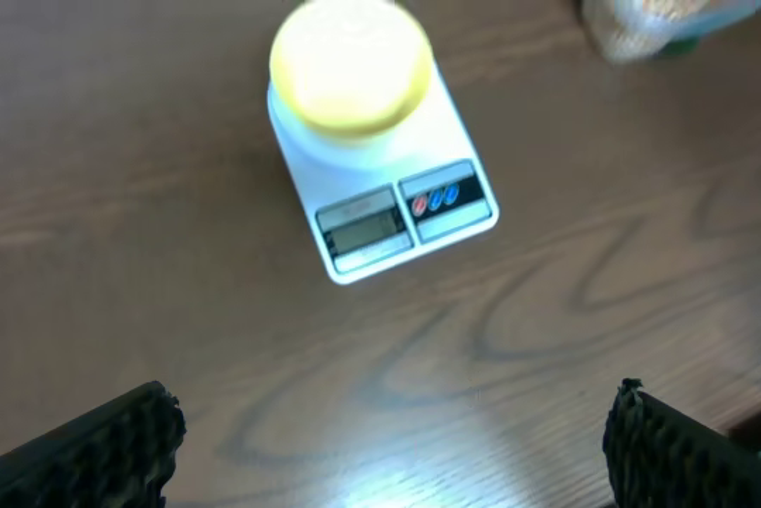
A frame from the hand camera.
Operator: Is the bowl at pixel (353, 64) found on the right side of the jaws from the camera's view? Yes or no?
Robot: No
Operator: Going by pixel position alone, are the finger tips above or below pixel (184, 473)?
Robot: Above
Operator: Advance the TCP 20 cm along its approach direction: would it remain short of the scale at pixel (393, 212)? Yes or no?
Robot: Yes
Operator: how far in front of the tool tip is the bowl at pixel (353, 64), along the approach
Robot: About 33.1 cm
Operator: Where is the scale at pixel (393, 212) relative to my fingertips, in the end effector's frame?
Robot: Left by 0.4 cm, then down by 6.3 cm, then forward by 28.3 cm
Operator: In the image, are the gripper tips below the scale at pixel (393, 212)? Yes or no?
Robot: Yes
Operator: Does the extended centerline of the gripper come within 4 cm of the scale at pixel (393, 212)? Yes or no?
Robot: No
